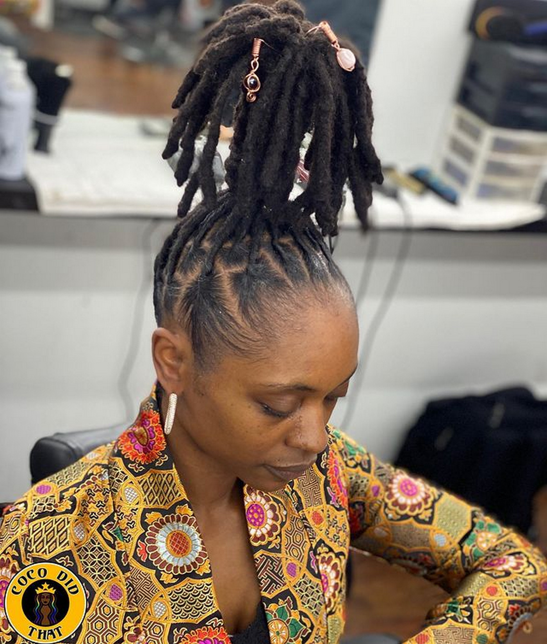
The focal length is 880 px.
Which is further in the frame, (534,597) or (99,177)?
(99,177)

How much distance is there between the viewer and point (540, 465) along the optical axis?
2.42m

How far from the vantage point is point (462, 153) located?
2.29 meters

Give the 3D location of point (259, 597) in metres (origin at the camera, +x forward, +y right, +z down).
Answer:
(1.10, -0.02, 0.34)

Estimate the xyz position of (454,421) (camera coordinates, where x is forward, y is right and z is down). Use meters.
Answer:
(2.42, 0.50, 0.27)

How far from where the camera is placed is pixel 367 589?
7.63ft

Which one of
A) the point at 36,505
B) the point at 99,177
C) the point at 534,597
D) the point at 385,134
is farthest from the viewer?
the point at 385,134

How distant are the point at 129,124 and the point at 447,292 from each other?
0.97m

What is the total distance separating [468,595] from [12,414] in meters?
1.32

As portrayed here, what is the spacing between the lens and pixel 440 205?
7.12 feet

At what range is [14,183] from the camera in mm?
1775

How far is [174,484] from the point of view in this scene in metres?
1.02

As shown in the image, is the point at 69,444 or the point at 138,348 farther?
the point at 138,348

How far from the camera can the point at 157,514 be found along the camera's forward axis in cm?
101

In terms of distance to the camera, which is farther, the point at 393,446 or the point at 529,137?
the point at 393,446

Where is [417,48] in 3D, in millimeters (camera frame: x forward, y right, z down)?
(2211, 360, -684)

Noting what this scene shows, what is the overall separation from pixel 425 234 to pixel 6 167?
41.7 inches

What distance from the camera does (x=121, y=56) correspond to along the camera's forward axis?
2.29 metres

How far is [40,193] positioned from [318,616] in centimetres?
105

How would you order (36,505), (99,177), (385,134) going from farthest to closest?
(385,134) > (99,177) > (36,505)

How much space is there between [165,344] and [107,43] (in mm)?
1539

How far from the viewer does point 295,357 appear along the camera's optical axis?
0.90m

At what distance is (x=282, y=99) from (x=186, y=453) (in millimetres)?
422
